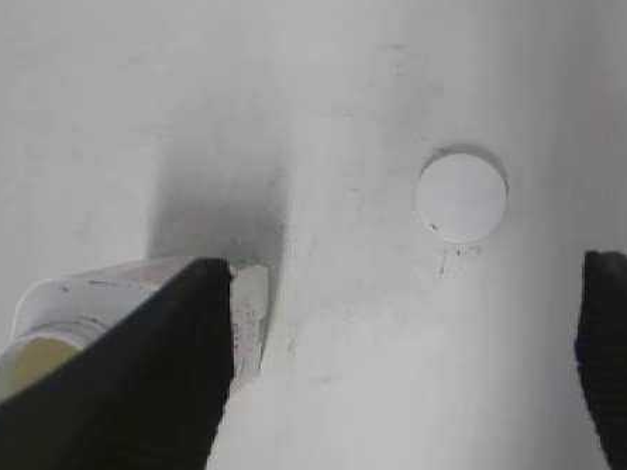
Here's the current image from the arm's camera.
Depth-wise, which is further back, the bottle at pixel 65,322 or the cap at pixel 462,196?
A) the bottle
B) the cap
B
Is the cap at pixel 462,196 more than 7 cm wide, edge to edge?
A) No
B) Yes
A
